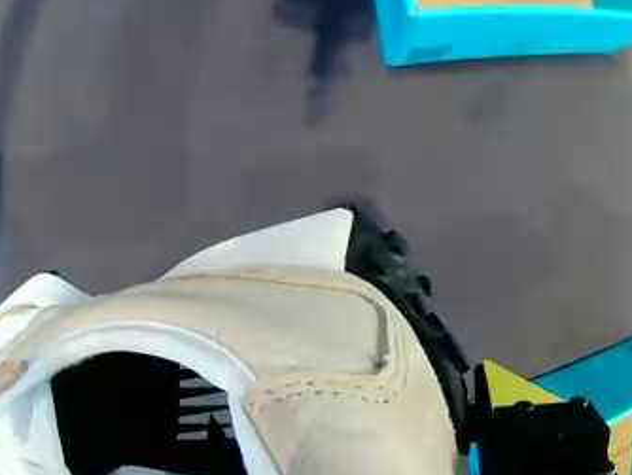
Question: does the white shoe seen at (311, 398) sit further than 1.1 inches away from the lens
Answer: yes

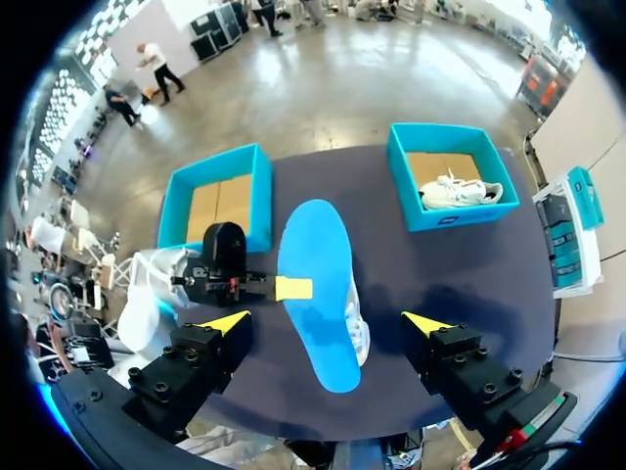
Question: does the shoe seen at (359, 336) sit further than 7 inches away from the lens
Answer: yes

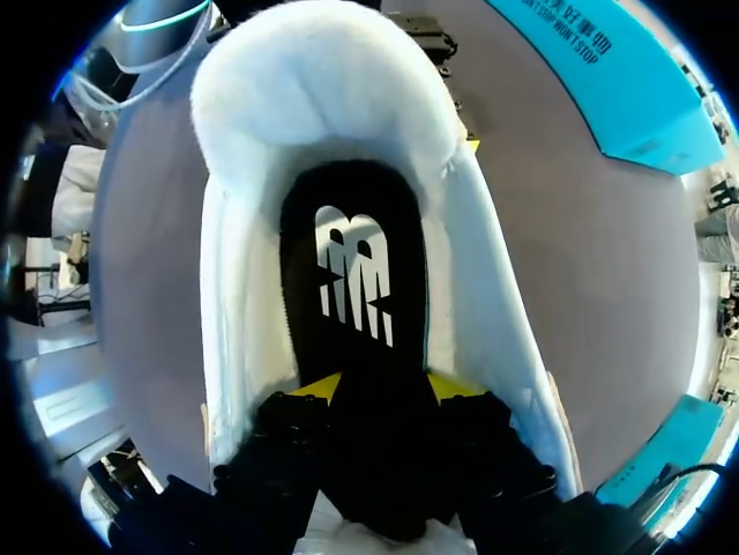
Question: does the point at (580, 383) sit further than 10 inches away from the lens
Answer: no

